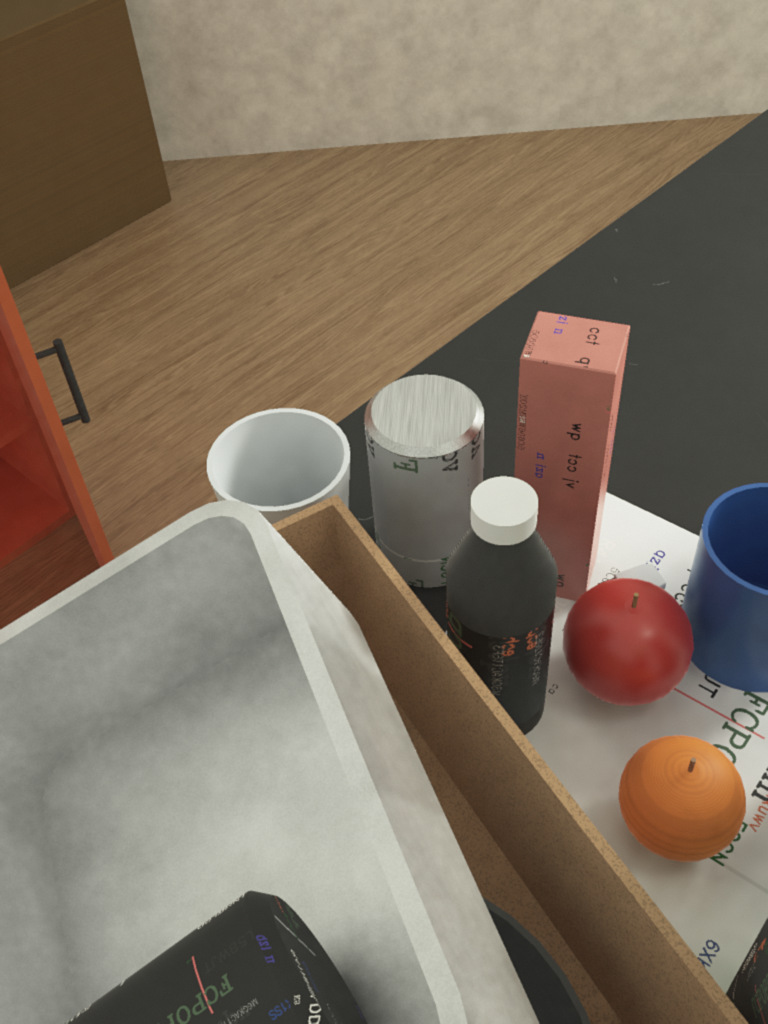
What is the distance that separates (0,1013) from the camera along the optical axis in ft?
1.306

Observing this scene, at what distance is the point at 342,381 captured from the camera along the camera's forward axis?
2115mm

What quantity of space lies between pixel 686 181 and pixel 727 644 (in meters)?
0.520

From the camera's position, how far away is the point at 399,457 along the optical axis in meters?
0.573

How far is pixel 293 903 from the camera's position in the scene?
16.90 inches

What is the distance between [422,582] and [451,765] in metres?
0.129

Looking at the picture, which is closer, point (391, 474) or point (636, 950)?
point (636, 950)

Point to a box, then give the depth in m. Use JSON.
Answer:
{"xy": [569, 434], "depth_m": 0.546}

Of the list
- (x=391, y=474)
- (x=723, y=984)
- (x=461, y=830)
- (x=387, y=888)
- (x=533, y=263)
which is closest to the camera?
(x=387, y=888)

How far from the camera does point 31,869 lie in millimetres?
469

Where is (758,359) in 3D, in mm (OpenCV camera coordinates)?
(274, -111, 781)

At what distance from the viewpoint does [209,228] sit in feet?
8.202

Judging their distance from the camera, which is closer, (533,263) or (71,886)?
(71,886)

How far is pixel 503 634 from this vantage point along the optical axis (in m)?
0.509

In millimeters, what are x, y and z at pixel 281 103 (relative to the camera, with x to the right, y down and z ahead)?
(-251, -1000, 2617)

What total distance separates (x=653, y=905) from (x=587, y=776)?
0.548ft

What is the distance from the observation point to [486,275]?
231.8 cm

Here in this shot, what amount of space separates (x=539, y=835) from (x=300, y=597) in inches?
6.53
